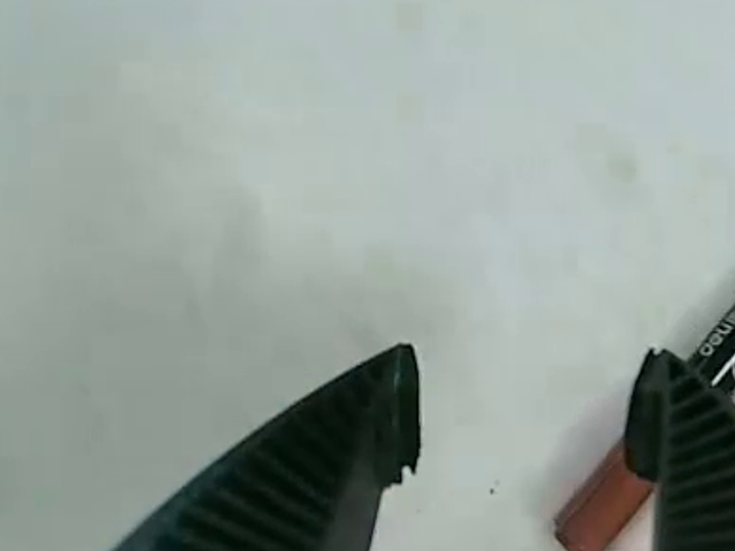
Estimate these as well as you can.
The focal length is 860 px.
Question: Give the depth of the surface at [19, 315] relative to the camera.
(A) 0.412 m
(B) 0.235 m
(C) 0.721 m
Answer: (B) 0.235 m

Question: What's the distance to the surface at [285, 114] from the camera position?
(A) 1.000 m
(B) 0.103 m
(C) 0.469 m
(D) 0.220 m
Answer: (D) 0.220 m

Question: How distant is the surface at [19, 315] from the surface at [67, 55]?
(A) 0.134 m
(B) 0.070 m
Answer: (B) 0.070 m

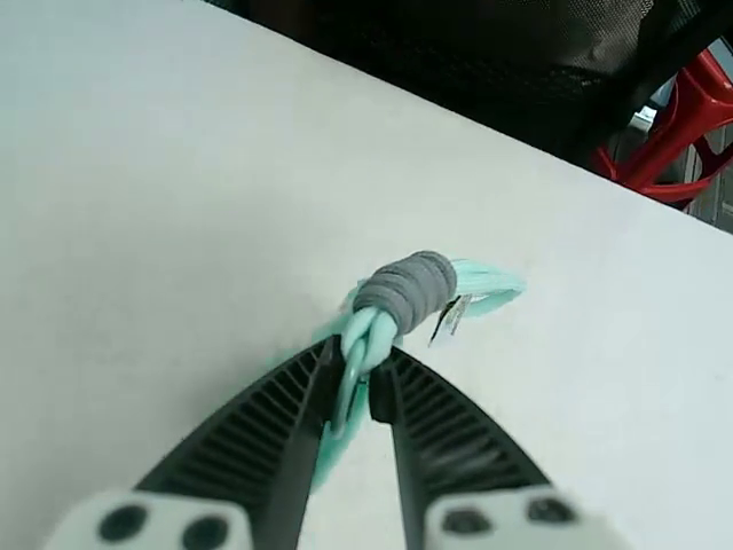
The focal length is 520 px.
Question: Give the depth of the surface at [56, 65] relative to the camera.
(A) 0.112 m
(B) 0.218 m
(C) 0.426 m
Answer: (C) 0.426 m

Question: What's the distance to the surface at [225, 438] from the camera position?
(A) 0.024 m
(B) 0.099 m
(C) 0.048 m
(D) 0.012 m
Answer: (B) 0.099 m

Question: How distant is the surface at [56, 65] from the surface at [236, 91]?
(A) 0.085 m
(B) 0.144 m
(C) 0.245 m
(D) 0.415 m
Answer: (B) 0.144 m

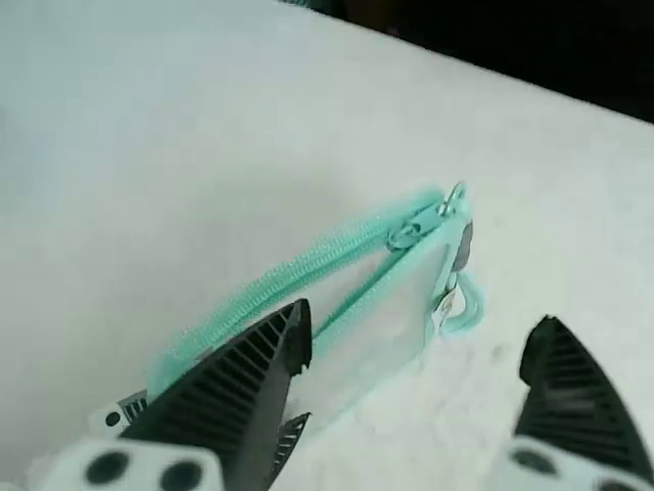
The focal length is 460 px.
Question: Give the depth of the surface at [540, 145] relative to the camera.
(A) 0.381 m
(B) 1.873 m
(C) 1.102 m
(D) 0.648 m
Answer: (A) 0.381 m

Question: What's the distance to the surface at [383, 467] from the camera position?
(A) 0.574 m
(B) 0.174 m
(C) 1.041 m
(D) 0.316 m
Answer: (D) 0.316 m

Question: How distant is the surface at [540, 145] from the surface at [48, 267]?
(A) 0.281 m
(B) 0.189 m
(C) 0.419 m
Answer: (C) 0.419 m

